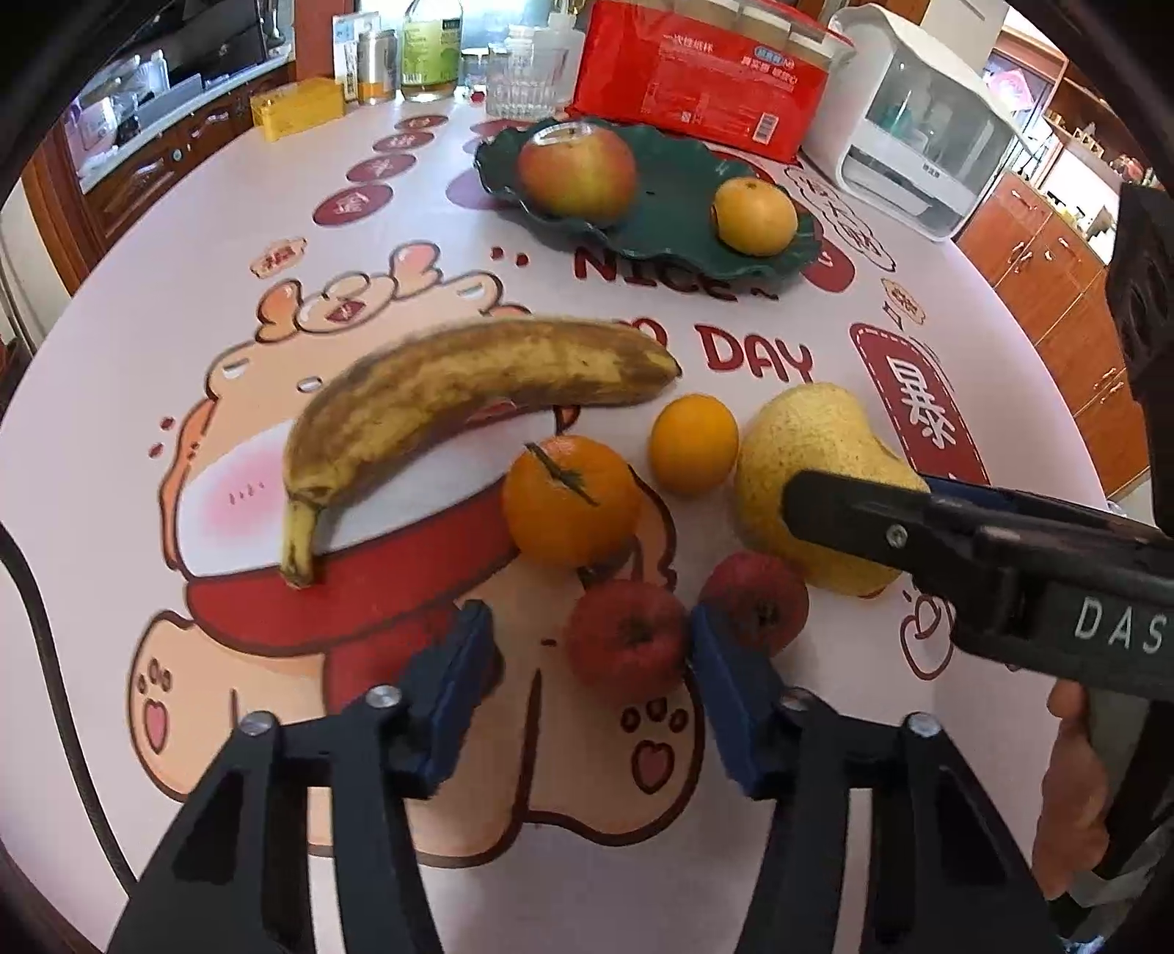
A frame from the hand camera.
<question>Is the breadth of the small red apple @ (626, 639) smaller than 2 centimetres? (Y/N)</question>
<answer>N.</answer>
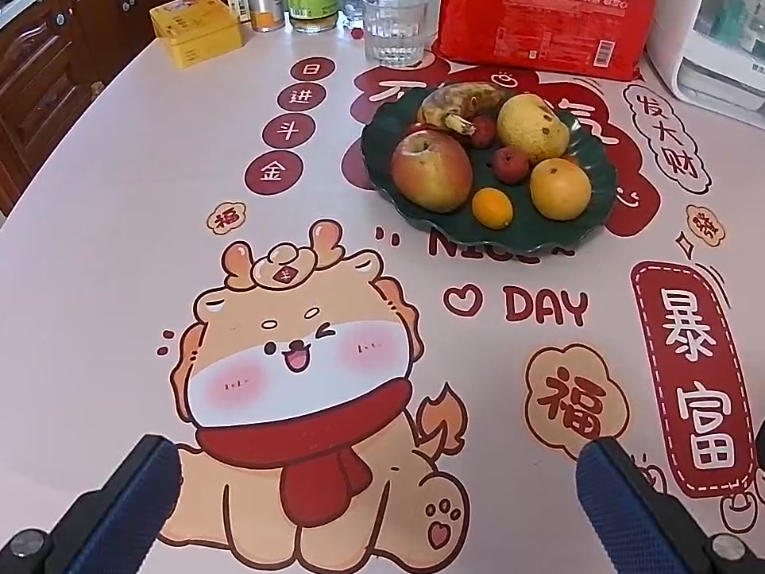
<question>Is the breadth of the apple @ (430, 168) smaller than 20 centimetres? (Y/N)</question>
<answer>Y.</answer>
